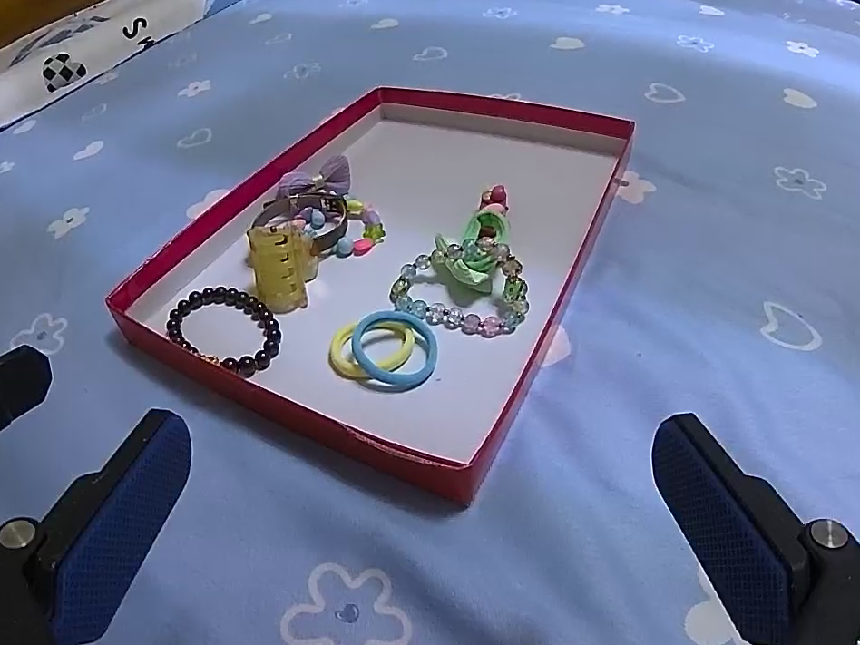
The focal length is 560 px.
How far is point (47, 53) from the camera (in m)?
0.713
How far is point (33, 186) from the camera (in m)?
0.464
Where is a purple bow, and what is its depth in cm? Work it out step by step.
Position in the image: (332, 178)
Edges: (285, 176), (350, 175)
Apparent size = sqrt((350 - 285)^2 + (176 - 175)^2) = 65 px
True size: about 4.2 cm
Distance from the camera = focal length * true size / apparent size = 560 * 4.2 / 65 = 36.2 cm
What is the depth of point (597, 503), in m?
0.182
